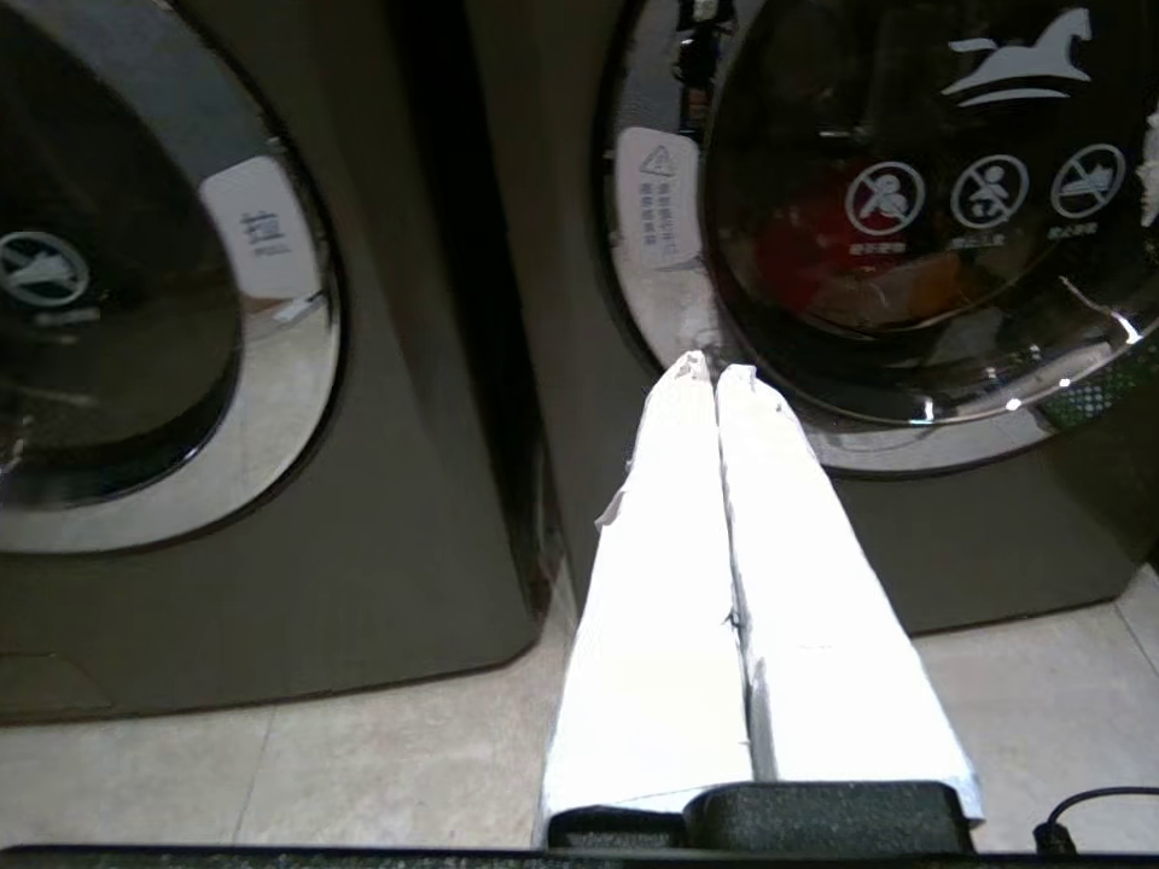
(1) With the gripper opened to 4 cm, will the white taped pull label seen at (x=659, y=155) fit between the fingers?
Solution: no
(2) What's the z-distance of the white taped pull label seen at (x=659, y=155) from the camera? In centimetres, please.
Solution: 53
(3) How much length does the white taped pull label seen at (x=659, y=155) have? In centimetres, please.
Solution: 10
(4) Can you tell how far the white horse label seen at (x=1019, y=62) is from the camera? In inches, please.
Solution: 20
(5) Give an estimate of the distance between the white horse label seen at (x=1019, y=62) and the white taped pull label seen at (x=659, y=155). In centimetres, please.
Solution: 24
